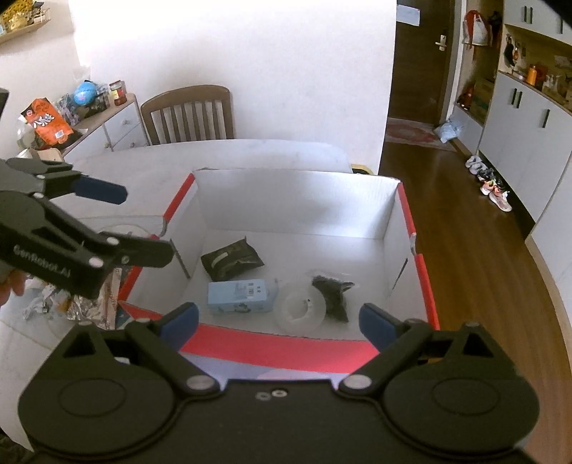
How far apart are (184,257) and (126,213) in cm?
22.6

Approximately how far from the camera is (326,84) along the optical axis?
0.94 meters

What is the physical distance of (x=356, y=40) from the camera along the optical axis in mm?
774

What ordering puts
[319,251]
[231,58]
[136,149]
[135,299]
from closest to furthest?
1. [135,299]
2. [319,251]
3. [136,149]
4. [231,58]

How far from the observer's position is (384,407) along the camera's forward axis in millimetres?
48

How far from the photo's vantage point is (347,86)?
93.3cm

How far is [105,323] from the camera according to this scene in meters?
0.28

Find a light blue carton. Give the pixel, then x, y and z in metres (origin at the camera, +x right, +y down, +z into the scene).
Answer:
(238, 296), at (-0.058, 0.056, 0.295)

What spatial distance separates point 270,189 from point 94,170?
22.67 inches

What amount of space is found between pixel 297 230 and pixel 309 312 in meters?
0.12

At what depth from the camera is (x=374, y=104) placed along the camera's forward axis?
964 millimetres

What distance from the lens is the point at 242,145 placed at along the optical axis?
1.920 ft

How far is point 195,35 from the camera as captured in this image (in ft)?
2.73

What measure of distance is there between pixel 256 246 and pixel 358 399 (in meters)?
0.33

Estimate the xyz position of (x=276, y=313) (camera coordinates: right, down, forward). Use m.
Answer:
(-0.015, 0.078, 0.308)

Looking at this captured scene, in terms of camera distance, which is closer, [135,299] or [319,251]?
[135,299]

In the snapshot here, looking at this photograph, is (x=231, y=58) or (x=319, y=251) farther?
(x=231, y=58)

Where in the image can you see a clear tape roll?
(302, 311)

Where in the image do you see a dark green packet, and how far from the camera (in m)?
(231,259), 0.354 m

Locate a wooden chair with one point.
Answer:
[196,91]

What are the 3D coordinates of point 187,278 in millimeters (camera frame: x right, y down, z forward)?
(-134, 40, 333)
